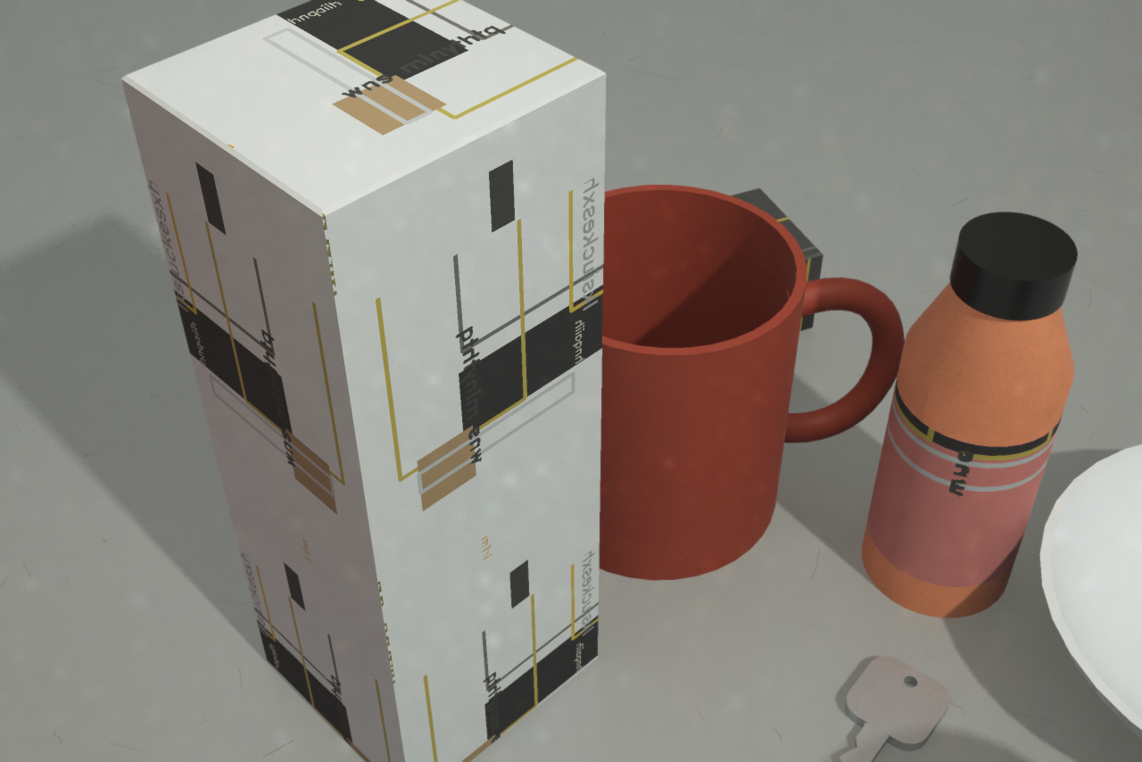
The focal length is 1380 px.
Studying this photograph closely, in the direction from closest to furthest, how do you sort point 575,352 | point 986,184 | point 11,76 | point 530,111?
point 530,111
point 575,352
point 986,184
point 11,76

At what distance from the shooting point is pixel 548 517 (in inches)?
13.84

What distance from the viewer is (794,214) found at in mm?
583

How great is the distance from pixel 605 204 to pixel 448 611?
0.490 feet

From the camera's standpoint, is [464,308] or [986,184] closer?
[464,308]

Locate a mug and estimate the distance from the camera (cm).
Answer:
(715, 399), 38.6 cm

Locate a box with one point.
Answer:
[396, 351]

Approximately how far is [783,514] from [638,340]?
0.076m

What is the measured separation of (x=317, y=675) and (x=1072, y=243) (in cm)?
23.3

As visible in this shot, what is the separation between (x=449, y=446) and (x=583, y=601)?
0.328 ft

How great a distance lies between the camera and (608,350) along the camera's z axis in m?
0.377

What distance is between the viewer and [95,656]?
16.34 inches

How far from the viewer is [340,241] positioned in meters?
0.251

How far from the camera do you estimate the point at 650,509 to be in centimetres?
41.4

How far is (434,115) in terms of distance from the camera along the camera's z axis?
0.268 m

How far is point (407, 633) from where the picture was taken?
33.1 cm

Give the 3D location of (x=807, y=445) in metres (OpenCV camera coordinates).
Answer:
(0.082, 0.023, 0.480)

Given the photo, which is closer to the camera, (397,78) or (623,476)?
(397,78)

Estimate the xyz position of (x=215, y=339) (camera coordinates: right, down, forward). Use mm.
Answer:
(-81, -9, 313)
